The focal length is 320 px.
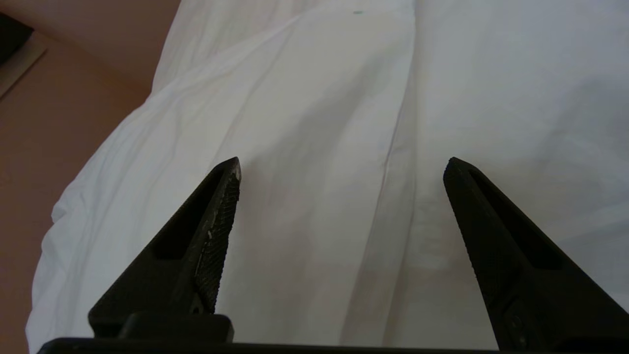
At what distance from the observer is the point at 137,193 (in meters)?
0.203

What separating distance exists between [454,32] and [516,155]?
63 millimetres

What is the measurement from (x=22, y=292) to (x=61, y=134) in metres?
0.858

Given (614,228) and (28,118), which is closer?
(614,228)

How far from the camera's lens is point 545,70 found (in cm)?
12.0

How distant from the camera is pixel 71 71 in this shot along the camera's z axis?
1976 millimetres

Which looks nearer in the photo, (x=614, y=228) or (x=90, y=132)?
(x=614, y=228)

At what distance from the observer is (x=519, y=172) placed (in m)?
0.124

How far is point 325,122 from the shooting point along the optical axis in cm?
14.7

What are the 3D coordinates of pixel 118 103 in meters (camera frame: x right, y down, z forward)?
(-1.273, -0.504, 2.069)

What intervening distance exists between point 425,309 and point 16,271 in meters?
1.510

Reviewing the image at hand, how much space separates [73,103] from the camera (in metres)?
1.814

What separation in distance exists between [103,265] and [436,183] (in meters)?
0.210

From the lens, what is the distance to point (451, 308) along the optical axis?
0.431 feet

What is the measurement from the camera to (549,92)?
119 millimetres

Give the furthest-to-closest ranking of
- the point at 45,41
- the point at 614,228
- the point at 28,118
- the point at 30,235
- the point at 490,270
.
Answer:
the point at 45,41
the point at 28,118
the point at 30,235
the point at 614,228
the point at 490,270

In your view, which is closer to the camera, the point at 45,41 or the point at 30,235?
the point at 30,235

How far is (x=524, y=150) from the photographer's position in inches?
4.83

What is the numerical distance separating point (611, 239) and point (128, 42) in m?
2.554

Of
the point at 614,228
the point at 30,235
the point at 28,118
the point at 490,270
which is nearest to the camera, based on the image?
the point at 490,270

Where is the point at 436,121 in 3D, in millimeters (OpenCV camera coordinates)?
(54, -26, 142)

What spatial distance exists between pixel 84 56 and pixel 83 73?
0.142m

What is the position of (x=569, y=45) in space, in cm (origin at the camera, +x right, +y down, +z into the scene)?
(9.4, -5.0, 11.7)
